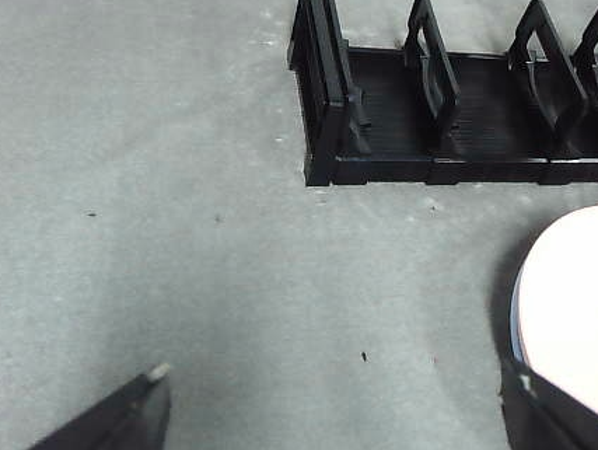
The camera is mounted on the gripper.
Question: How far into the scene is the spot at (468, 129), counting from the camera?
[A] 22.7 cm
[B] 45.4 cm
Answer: [B]

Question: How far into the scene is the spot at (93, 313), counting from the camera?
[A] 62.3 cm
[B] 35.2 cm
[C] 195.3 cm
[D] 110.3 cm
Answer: [B]

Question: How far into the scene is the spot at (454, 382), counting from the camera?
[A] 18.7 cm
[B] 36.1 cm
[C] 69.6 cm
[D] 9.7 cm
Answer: [B]

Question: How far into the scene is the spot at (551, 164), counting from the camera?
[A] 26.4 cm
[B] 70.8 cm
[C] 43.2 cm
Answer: [C]

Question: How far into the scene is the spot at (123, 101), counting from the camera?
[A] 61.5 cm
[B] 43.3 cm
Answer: [B]

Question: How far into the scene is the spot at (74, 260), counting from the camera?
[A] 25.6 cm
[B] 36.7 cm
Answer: [B]

